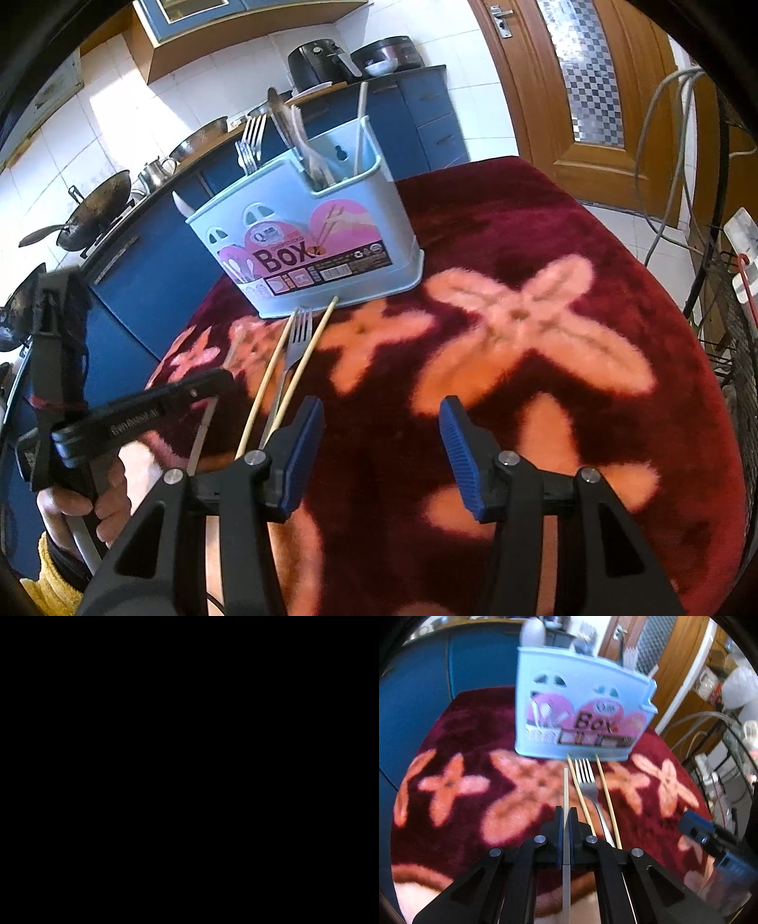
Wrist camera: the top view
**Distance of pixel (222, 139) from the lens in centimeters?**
53.0

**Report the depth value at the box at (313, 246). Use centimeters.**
22.2

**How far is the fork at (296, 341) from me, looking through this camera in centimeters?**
24.6

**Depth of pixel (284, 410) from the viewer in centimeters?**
19.0

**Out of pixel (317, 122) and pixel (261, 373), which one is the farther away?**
pixel (317, 122)

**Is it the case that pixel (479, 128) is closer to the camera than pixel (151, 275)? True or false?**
false

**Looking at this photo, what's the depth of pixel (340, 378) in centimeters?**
19.5

